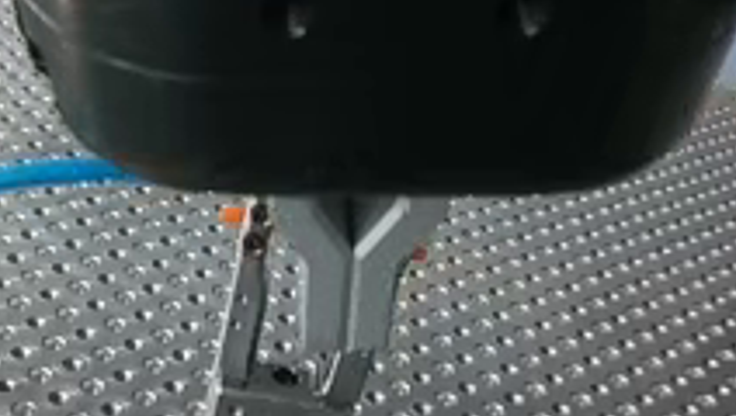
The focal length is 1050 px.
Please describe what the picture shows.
The picture shows grey gripper fingers extending from beneath a dark rounded housing towards a grey metal part on a silver surface covered with a regular dotted pattern, with a blue cable at the left.
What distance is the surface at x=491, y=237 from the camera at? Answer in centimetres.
56.9 cm
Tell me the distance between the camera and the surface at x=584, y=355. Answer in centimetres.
49.4 cm
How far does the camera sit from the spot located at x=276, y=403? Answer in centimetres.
22.3 cm
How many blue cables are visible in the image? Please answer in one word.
One
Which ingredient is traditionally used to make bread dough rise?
Yeast
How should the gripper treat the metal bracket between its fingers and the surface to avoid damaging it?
It should approach the bracket slowly and grip it gently but firmly, without forcing it against the surface.
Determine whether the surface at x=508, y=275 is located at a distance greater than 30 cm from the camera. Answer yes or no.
yes
